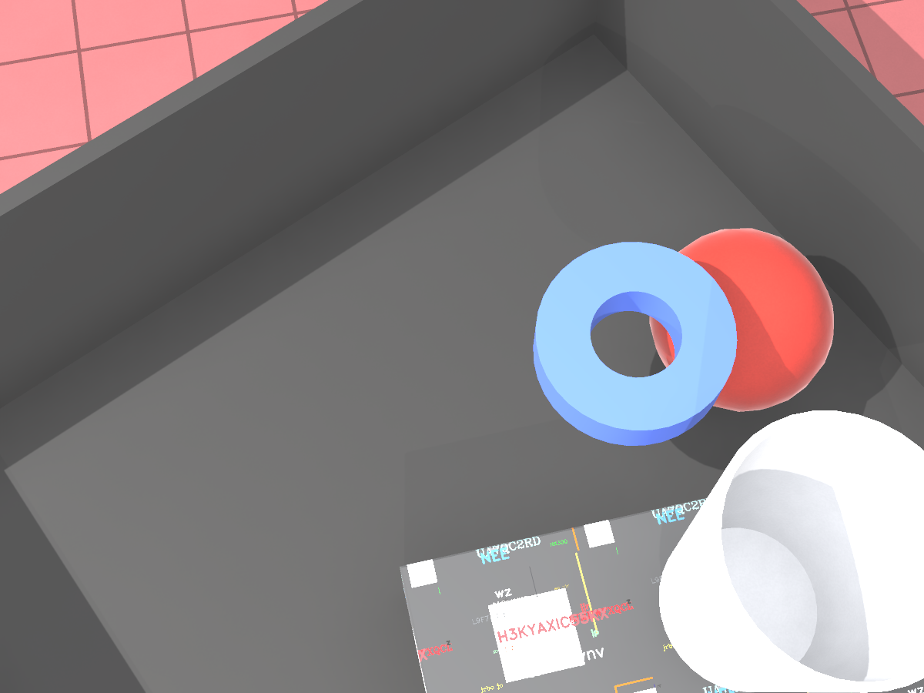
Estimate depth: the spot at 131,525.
21.9 inches
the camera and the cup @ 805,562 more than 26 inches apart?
No
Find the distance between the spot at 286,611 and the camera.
21.4 inches
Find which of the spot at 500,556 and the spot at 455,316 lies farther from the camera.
The spot at 455,316
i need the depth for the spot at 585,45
25.4 inches
